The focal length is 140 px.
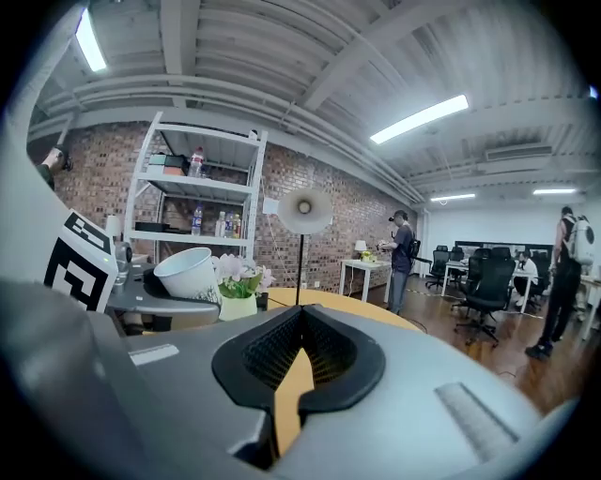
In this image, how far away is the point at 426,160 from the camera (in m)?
2.193

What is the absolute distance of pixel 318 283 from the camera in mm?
2148

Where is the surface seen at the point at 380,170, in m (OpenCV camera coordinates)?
(1.484, -1.271, 2.369)

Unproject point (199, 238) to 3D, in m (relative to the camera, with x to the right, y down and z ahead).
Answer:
(-0.717, 0.015, 0.854)

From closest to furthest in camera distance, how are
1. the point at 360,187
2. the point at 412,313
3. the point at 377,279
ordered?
the point at 412,313 < the point at 360,187 < the point at 377,279

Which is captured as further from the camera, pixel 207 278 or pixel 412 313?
pixel 412 313

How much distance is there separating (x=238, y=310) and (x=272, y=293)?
425 millimetres

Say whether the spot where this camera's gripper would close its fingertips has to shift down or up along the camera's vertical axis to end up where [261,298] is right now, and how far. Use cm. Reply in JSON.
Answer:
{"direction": "down", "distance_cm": 19.0}

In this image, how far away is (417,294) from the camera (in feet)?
8.201

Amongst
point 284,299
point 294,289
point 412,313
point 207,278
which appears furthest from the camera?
point 412,313

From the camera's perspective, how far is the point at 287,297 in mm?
733

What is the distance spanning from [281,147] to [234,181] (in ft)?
2.696

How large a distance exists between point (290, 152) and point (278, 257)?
1.483 meters

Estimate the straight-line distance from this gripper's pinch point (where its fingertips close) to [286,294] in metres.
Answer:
0.732

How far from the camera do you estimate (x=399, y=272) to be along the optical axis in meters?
1.667

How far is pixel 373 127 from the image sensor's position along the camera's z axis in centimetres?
182.6

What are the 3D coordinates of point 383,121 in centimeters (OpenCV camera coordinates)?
(122.8, -176.1, 163.2)

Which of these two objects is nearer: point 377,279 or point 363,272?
point 363,272

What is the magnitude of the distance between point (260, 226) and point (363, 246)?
1730 millimetres

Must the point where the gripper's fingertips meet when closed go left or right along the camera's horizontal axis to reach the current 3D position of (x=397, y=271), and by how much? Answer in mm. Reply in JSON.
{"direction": "right", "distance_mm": 1289}

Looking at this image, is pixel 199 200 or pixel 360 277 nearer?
pixel 199 200

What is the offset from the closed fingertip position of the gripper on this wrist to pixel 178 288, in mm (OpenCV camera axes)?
(-124, 2, 9)

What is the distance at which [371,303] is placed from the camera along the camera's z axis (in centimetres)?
224.5

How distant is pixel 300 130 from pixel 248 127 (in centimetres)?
69.1

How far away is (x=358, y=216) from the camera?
2.565 meters

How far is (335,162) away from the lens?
89.21 inches

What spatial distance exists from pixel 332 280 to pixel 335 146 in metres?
2.152
